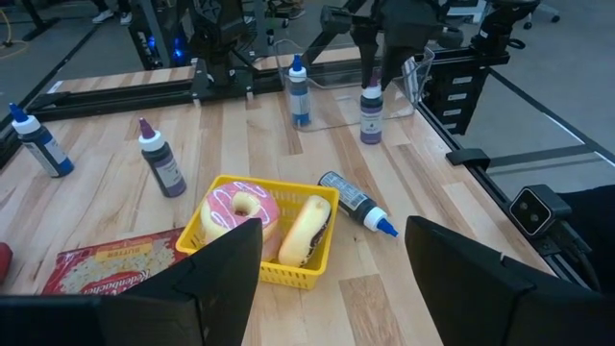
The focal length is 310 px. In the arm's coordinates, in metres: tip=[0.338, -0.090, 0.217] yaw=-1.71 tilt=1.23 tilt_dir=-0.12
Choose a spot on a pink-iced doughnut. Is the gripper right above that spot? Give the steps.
Pink-iced doughnut: pixel (241, 210)
Spot straight below the gripper: below the image
Offset right in the image ≈ -0.095 m
Offset up in the image ≈ 0.171 m
Image right, in the arm's axes = (cos(yaw), sin(yaw)) = (cos(-1.71), sin(-1.71)) = (-0.139, -0.990)
Image up, in the arm's axes = (-sin(yaw), cos(yaw)) = (0.990, -0.139)
Move = offset right · image right + offset up · image up = -0.095 · (-0.139, -0.990) + 0.171 · (0.990, -0.139) = (0.182, 0.070) m
New position = tip + move = (0.338, -0.090) + (0.182, 0.070) = (0.520, -0.020) m
Length of the move = √(0.182² + 0.070²) = 0.195 m
Lined up (within 0.02 m)? 0.195 ≥ 0.02, so no
